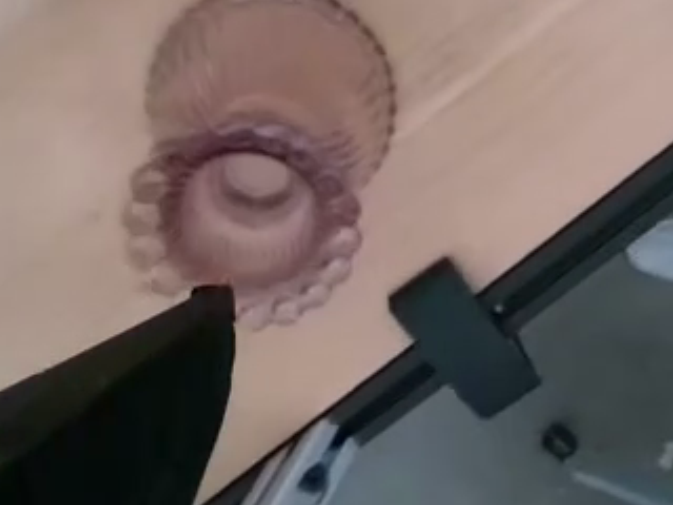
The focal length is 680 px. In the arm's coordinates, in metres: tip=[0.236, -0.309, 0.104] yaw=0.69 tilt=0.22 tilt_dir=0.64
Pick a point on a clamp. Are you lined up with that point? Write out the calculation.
Clamp: pixel (463, 335)
Where the gripper would land: (386, 151)
Error right in the picture ≈ 0.023 m
Error up in the picture ≈ -0.063 m
Picture right, in the arm's axes = (cos(yaw), sin(yaw)) = (cos(0.69), sin(0.69)) = (0.771, 0.637)
Picture up, in the arm's axes = (-sin(yaw), cos(yaw)) = (-0.637, 0.771)
Move = error right × picture right + error up × picture up = 0.023 × (0.771, 0.637) + (-0.063) × (-0.637, 0.771) = (0.058, -0.034) m
New position = tip + move = (0.236, -0.309) + (0.058, -0.034) = (0.294, -0.343) m
Length of the move = √(0.058² + (-0.034)²) = 0.067 m
Lined up (within 0.02 m)? 0.067 ≥ 0.02, so no
